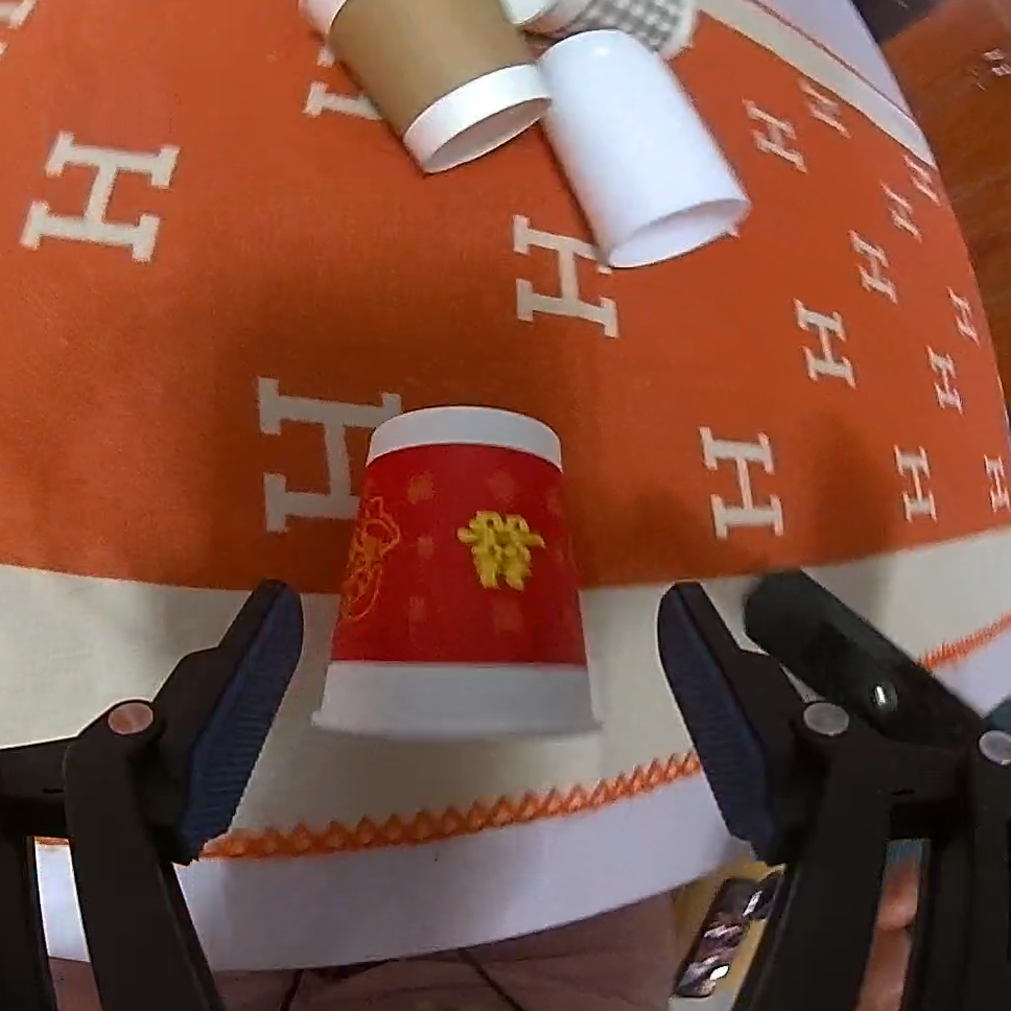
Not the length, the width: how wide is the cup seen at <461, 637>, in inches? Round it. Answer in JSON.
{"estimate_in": 2}
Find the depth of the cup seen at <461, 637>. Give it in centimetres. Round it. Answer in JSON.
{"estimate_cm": 13}
